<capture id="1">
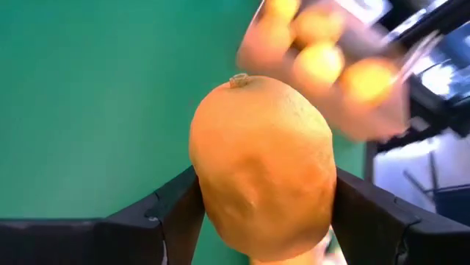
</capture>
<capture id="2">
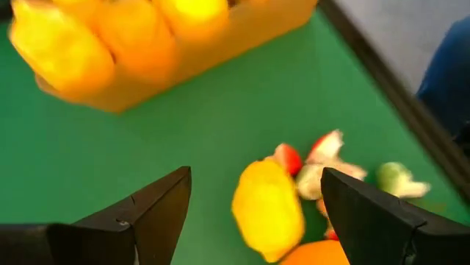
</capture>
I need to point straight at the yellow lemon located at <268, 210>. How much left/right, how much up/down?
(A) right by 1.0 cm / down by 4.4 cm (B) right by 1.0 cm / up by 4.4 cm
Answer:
A
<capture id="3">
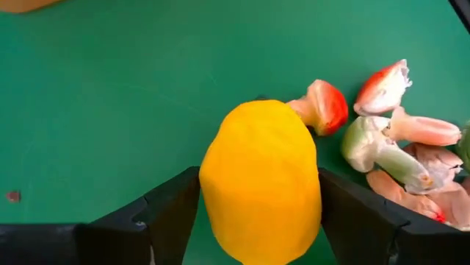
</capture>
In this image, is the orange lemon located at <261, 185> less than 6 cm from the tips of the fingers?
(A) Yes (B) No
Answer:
A
